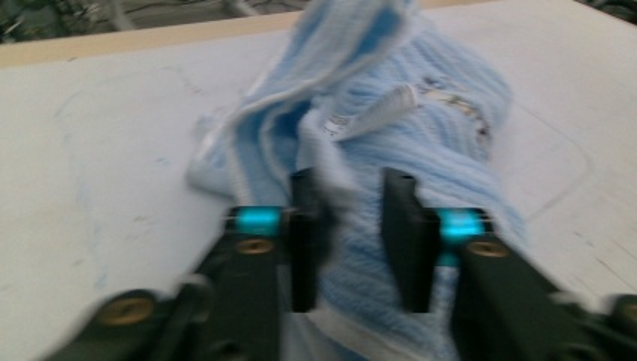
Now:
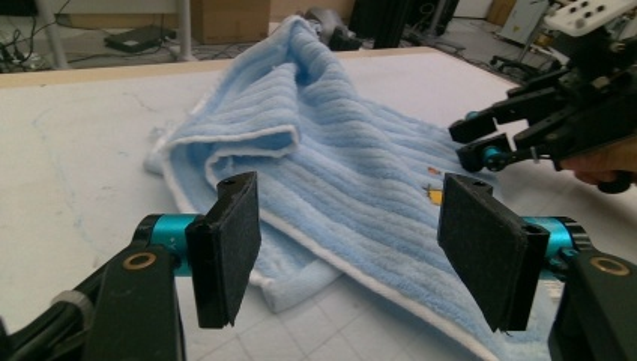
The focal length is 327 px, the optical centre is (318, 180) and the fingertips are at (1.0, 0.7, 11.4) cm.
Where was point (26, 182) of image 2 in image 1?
[41, 208]
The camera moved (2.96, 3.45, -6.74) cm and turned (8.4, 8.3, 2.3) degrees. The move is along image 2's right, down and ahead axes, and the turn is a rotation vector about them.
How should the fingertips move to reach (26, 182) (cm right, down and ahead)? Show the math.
Match in image 1: (41, 208)
Lens distortion: small
Corrected for the turn = (41, 208) rotated by (-8.4, -8.3, -2.3) degrees = (-60, 280)
Parallax in y = 280 − 182 = 98 px
Pixels from centre = 280 − 180 = 100 px
Depth = (focal length × move down − pixels from centre × move ahead) / parallax = (327 × 3.45 − 100 × (-6.74)) / 98 = (1128.15 − (-674)) / 98 = 1802.15 / 98 = 18.4 cm
Right of the camera ≈ -16.6 cm
Down from the camera ≈ 0.1 cm
From the fingertips = (right, down, depth) − fingertips = (-16.6, 0.1, 18.4) − (1.0, 0.7, 11.4) = (-17.6, -0.6, 7.0) cm
Between the fingers? no
